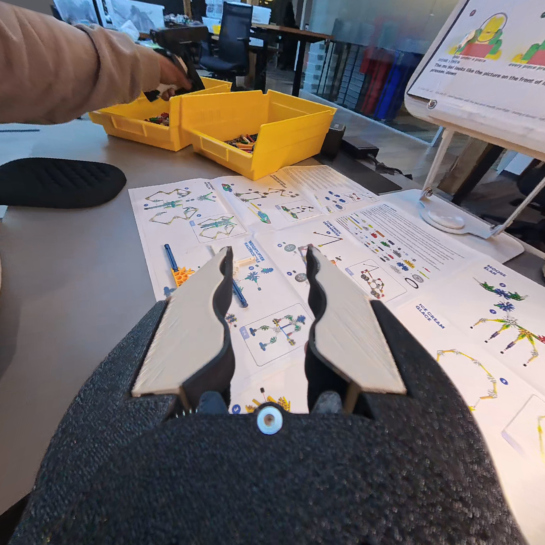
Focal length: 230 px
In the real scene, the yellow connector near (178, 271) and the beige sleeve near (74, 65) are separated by 15.0 inches, point to point.
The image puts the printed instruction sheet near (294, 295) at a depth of 10.5 inches.
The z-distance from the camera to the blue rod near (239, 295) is 10.0 inches.
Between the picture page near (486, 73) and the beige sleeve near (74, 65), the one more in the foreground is the picture page.
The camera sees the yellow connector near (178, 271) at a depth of 10.5 inches.
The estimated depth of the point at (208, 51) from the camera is 127.5 inches.
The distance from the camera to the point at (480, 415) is 7.6 inches.
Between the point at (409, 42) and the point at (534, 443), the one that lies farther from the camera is the point at (409, 42).
